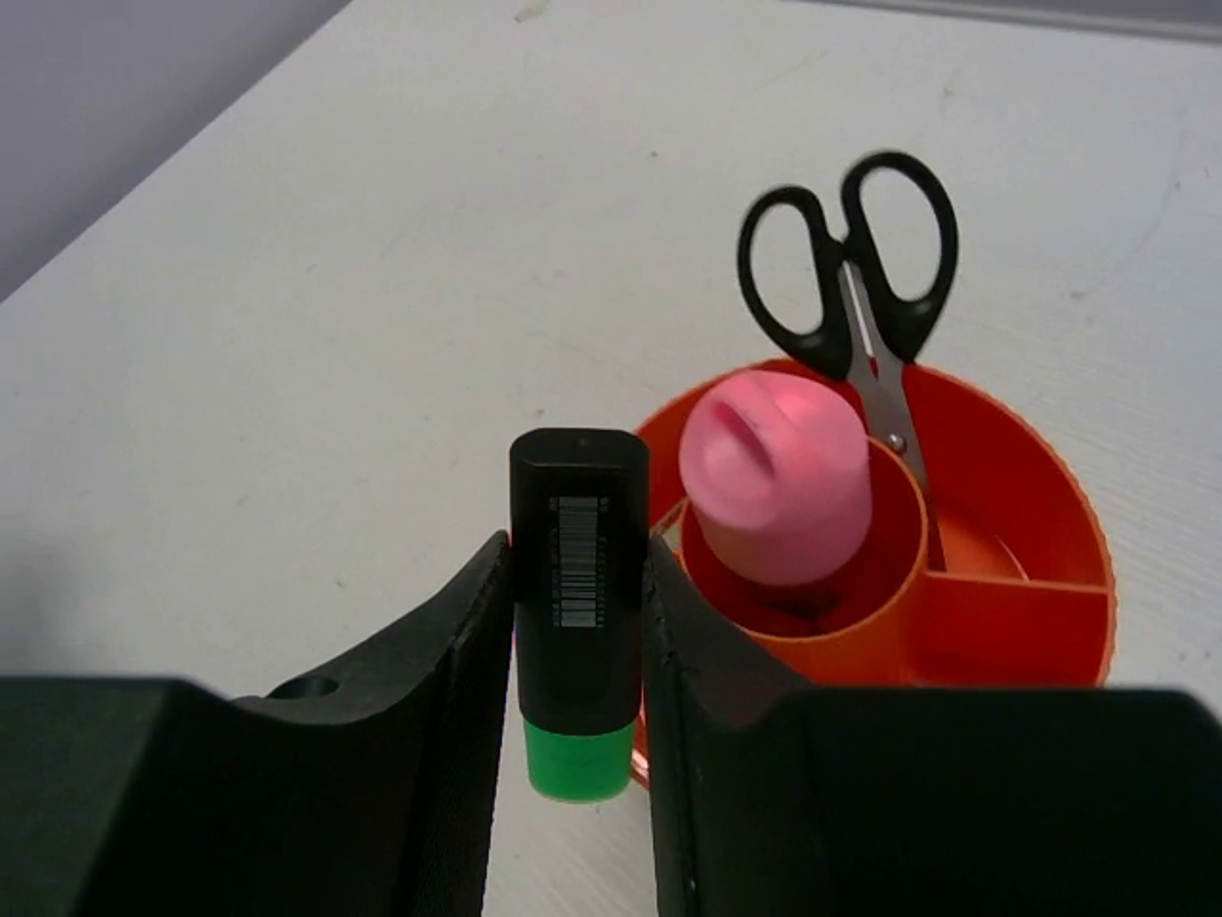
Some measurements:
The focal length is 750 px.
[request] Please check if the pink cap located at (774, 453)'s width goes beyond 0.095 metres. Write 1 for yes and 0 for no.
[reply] 0
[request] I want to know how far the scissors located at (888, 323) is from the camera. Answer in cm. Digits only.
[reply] 22.4
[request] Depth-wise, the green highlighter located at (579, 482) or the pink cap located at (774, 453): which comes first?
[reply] green highlighter
